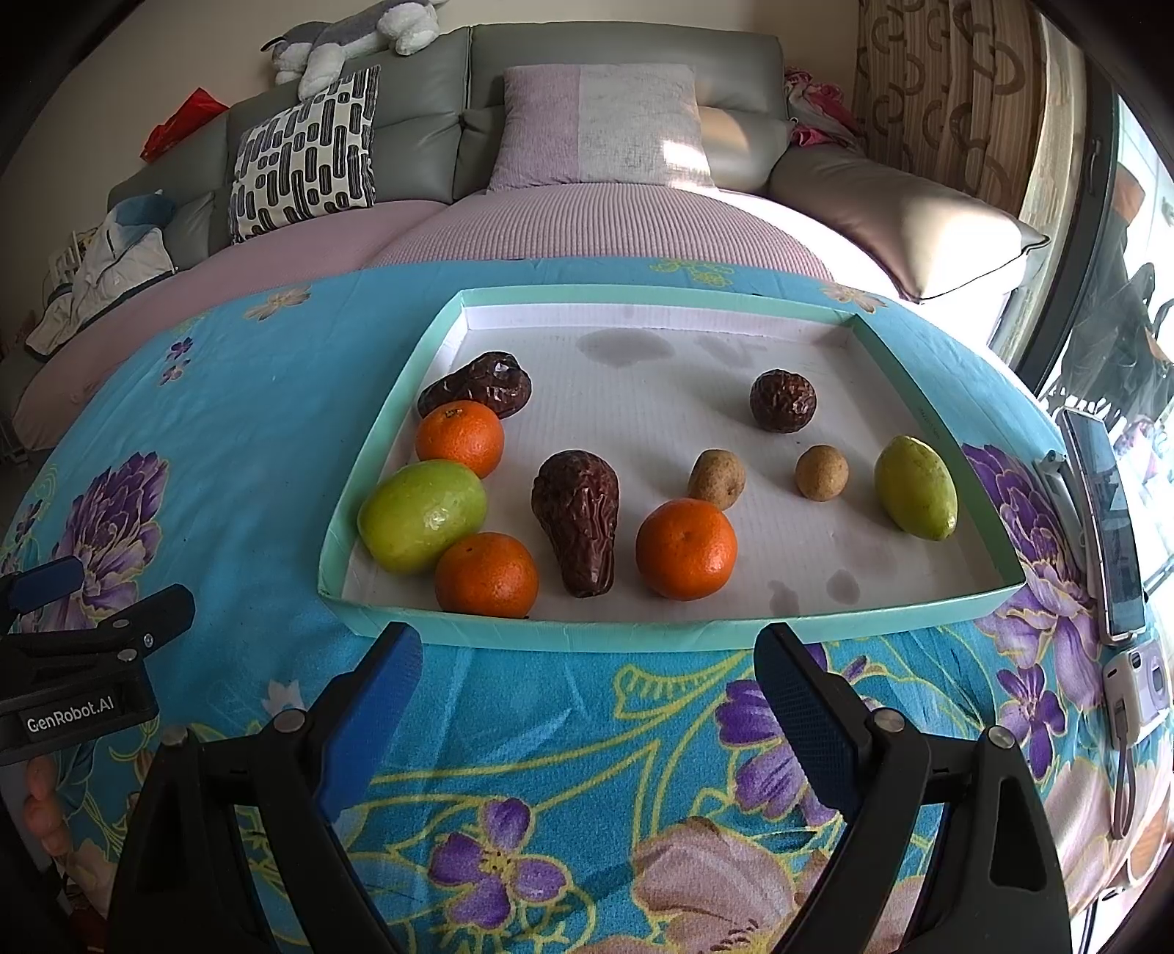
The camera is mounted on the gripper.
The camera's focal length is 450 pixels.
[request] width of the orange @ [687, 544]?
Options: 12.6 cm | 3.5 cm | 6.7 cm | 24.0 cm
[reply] 3.5 cm
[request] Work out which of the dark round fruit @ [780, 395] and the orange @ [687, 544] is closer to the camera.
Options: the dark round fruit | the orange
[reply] the orange
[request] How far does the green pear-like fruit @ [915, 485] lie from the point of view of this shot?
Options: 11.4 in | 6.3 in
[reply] 6.3 in
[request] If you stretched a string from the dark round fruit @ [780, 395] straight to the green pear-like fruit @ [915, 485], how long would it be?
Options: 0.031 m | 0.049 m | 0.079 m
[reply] 0.079 m
